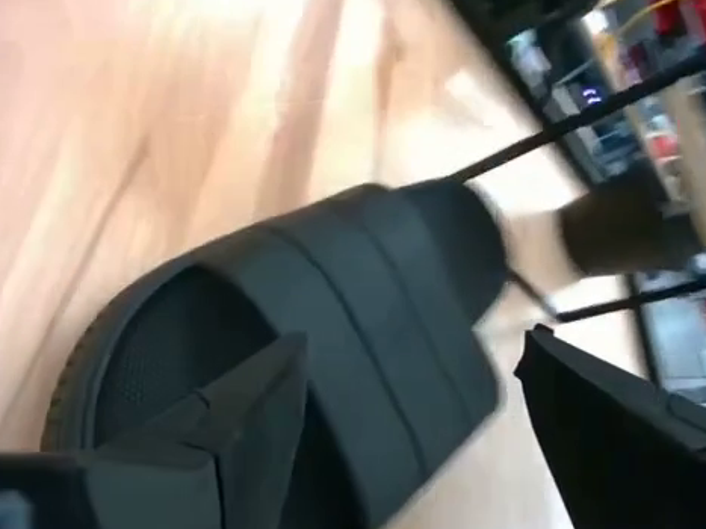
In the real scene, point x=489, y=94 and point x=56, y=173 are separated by 16.1 inches, point to point.
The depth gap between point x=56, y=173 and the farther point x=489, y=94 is 12.5 inches.
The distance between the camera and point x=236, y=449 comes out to 2.5 inches.
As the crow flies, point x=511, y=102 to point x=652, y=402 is 19.6 inches.
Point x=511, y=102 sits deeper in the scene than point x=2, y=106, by 14.6 inches.
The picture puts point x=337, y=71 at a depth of 10.8 inches.
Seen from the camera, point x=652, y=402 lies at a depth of 2.7 inches.
